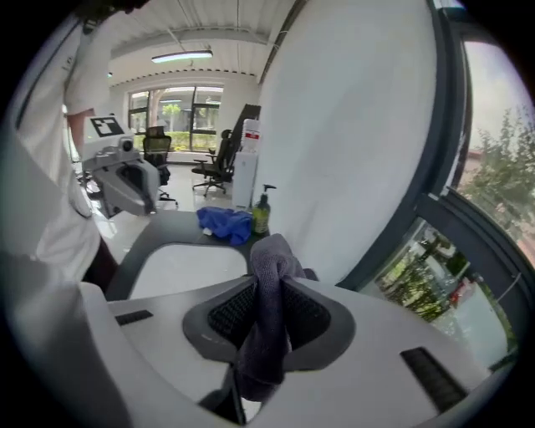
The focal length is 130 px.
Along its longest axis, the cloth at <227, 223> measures 18.0 cm.
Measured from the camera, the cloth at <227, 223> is 41.1 cm away.
